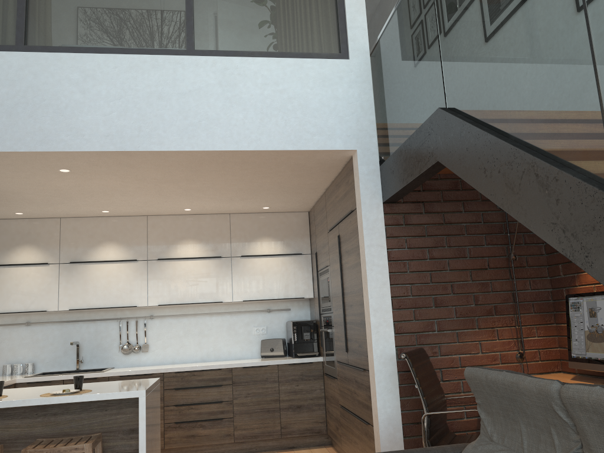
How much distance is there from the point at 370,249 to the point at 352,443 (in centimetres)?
163

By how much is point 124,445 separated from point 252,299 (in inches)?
91.1

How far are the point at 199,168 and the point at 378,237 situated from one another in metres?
1.45

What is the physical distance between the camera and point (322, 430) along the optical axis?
5108 mm

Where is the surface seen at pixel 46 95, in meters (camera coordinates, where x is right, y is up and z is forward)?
(-1.70, 0.87, 3.49)

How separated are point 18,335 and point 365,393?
376cm

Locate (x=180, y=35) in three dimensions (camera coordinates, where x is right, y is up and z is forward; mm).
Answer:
(-871, 1376, 3760)

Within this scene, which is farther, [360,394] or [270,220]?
[270,220]

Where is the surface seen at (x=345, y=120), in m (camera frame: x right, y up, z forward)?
(0.32, 0.77, 3.78)

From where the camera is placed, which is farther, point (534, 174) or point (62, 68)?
point (62, 68)

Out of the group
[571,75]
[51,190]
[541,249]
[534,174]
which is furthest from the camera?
[51,190]

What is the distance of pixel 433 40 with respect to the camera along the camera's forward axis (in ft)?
9.48

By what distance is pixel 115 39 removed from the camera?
3679mm

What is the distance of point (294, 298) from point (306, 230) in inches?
29.3

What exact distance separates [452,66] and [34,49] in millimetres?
2757

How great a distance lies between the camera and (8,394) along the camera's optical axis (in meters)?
3.46

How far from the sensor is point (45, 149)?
3420 mm

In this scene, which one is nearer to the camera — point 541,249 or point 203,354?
point 541,249

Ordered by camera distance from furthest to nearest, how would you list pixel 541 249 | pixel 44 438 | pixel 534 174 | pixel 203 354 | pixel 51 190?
pixel 203 354 → pixel 51 190 → pixel 541 249 → pixel 44 438 → pixel 534 174

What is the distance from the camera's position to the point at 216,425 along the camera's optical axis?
497 cm

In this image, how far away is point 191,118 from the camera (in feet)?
11.8

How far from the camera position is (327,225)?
4.85 meters

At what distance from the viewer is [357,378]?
3.93 m
